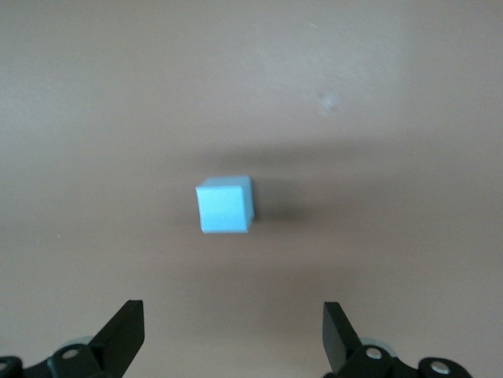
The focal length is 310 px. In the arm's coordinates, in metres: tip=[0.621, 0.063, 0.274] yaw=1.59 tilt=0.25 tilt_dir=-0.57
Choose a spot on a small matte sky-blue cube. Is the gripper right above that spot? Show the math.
Small matte sky-blue cube: pixel (224, 197)
Spot straight below the gripper: (274, 177)
Gap right in the picture ≈ -0.060 m
Gap up in the picture ≈ -0.013 m
Picture right, in the arm's axes = (cos(yaw), sin(yaw)) = (cos(1.59), sin(1.59)) = (-0.019, 1.000)
Picture up, in the arm's axes = (-sin(yaw), cos(yaw)) = (-1.000, -0.019)
Move = gap right × picture right + gap up × picture up = -0.060 × (-0.019, 1.000) + (-0.013) × (-1.000, -0.019) = (0.014, -0.060) m
New position = tip + move = (0.621, 0.063) + (0.014, -0.060) = (0.635, 0.003) m
Length of the move = √(0.014² + (-0.060)²) = 0.062 m
Lined up (within 0.02 m)? 0.062 ≥ 0.02, so no
